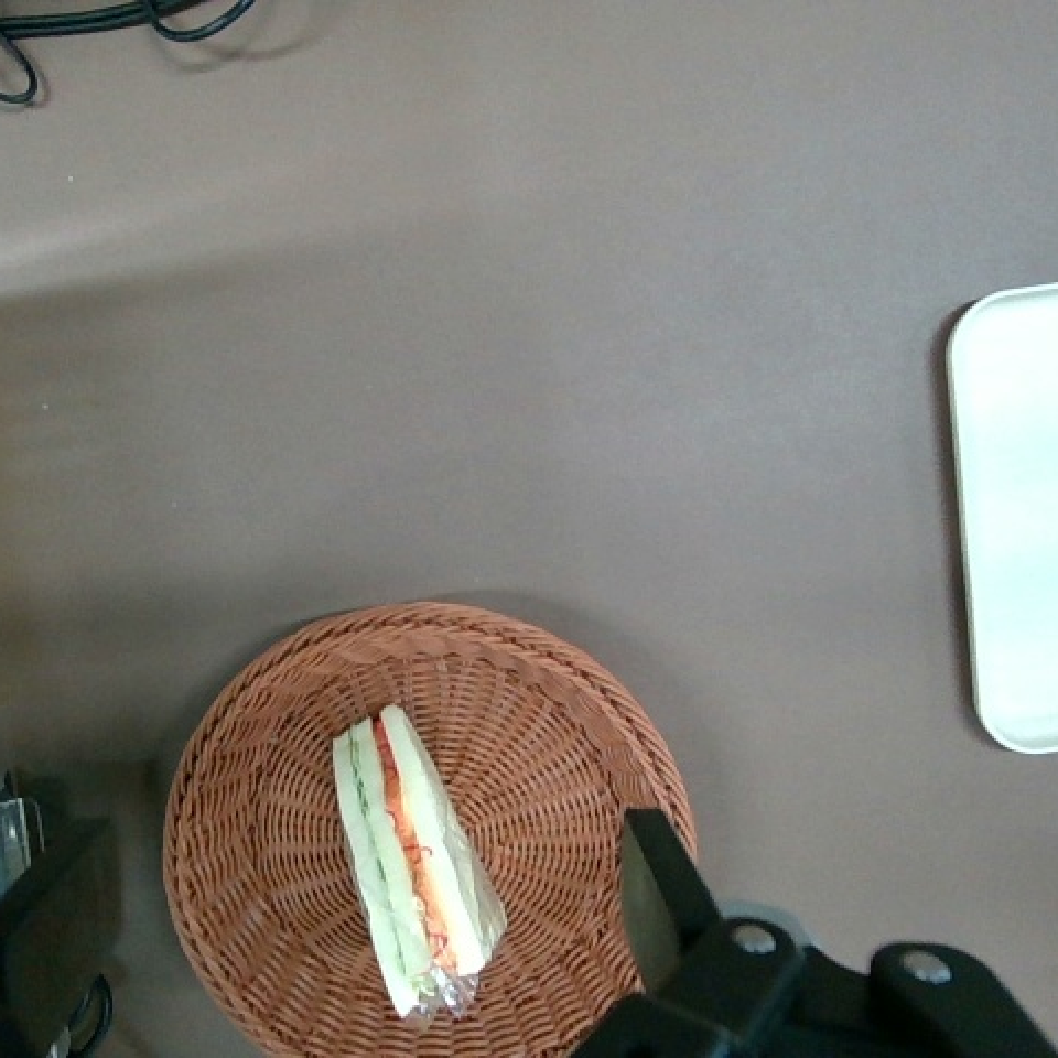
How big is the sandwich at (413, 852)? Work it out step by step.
Actual span ≈ 15.2 cm
Edges: (371, 718), (462, 1006)
Span in pixels = √((462 - 371)² + (1006 - 718)²) = 302 px
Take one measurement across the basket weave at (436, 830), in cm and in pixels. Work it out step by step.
Actual span ≈ 28.5 cm
Edges: (166, 830), (693, 830)
Span in pixels = 693 - 166 = 527 px
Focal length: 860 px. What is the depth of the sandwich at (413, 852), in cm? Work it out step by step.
Distance = focal length · actual span / span in pixels = 860 · 15.2 / 302 = 43.3 cm
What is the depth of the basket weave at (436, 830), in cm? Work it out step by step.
Distance = focal length · actual span / span in pixels = 860 · 28.5 / 527 = 46.5 cm
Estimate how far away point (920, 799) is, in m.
0.506
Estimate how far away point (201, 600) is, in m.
0.504
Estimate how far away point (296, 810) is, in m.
0.502
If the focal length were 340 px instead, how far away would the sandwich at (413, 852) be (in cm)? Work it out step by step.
Distance = focal length · actual span / span in pixels = 340 · 15.2 / 302 = 17.1 cm
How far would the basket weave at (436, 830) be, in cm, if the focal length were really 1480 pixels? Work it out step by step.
Distance = focal length · actual span / span in pixels = 1480 · 28.5 / 527 = 80.0 cm
